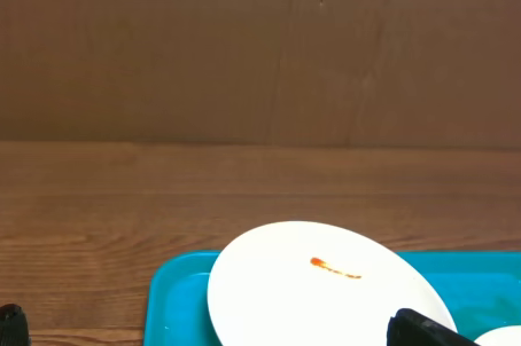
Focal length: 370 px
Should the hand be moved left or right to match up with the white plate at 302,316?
Right.
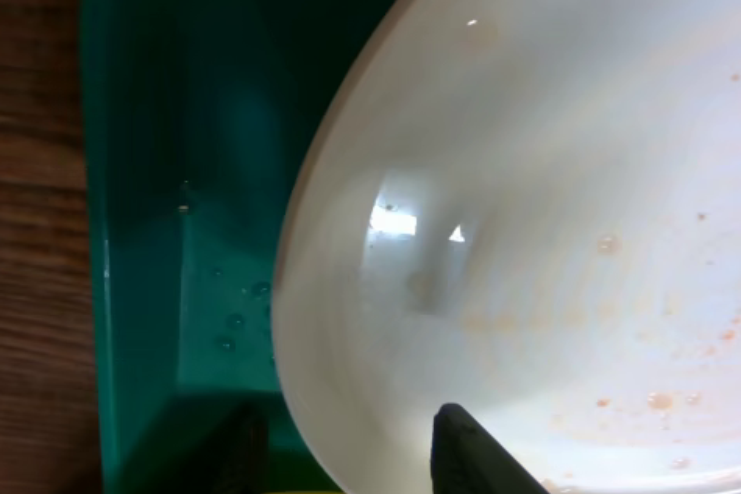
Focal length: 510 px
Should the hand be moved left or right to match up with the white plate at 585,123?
Right.
